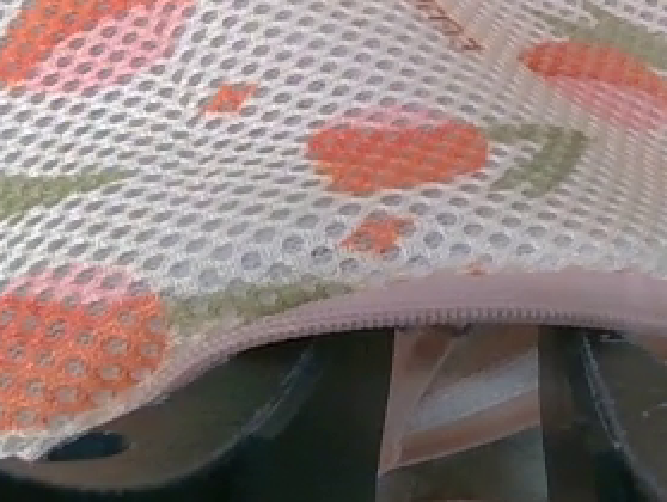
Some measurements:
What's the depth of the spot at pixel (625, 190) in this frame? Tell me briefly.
Somewhere near 11.7 centimeters.
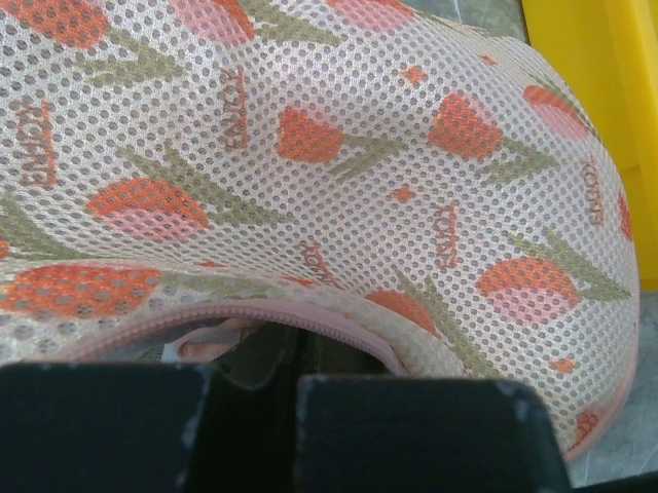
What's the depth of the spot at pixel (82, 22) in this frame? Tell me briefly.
Somewhere near 10.6 centimeters.
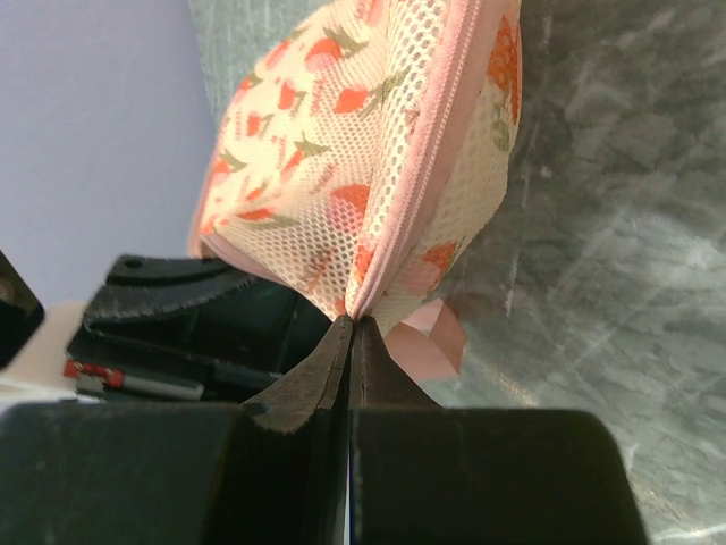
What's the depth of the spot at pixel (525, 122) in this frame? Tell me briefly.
Somewhere near 19.1 centimeters.
